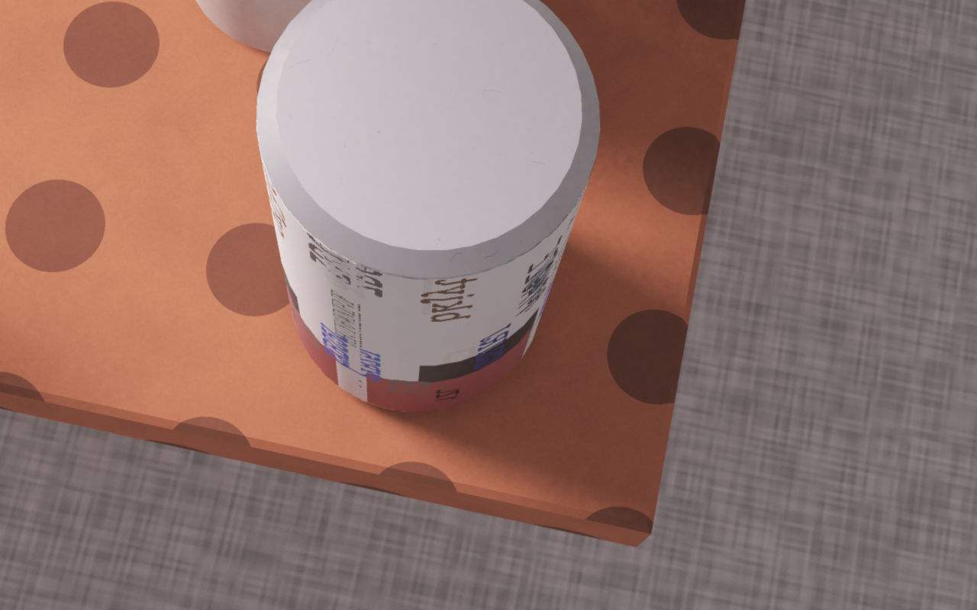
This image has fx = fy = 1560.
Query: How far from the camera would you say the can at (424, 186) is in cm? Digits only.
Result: 29.1
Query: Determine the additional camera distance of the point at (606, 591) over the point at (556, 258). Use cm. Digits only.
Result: 84.2
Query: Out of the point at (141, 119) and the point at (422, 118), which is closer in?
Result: point at (422, 118)
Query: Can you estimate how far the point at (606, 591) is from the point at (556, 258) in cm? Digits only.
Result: 87.4
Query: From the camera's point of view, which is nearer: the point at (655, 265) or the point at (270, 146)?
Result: point at (270, 146)
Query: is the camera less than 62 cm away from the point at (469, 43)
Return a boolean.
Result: true
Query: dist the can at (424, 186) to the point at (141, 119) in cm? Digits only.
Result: 15.6
